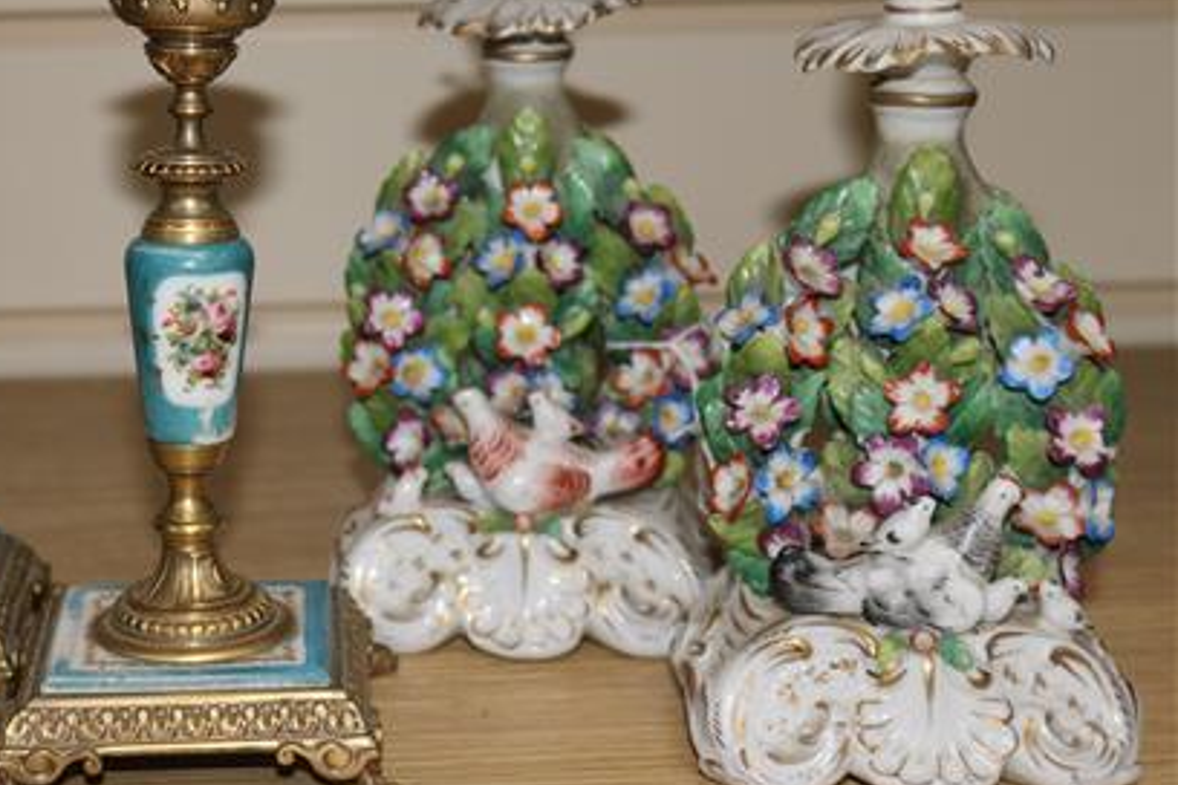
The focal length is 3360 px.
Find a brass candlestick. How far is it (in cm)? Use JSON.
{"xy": [192, 353], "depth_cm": 83.5}
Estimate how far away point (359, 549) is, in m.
0.937
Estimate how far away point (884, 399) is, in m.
0.851
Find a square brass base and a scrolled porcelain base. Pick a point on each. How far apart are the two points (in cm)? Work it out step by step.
Square brass base: at (197, 702), depth ≈ 84.4 cm
Scrolled porcelain base: at (899, 702), depth ≈ 84.3 cm
Gap across the image ≈ 17.6 cm
Depth gap = 84.4 - 84.3 = 0.1 cm
Total distance = sqrt(gap across the image^2 + depth gap^2) = sqrt(17.6^2 + 0.1^2) = 17.6 cm
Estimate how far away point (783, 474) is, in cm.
86.0
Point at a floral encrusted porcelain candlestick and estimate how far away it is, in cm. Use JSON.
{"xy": [910, 434], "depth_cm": 84.8}
